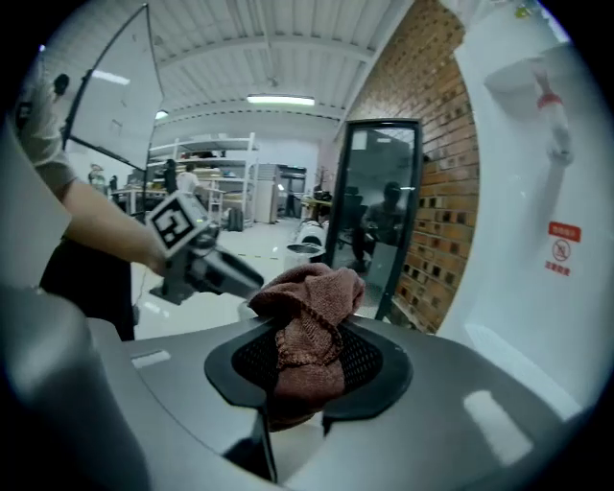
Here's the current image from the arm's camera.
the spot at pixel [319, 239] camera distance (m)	1.17
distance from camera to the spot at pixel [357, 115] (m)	1.62
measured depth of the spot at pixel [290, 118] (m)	2.84
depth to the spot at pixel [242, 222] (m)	2.68
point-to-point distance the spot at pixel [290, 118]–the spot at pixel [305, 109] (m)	0.47
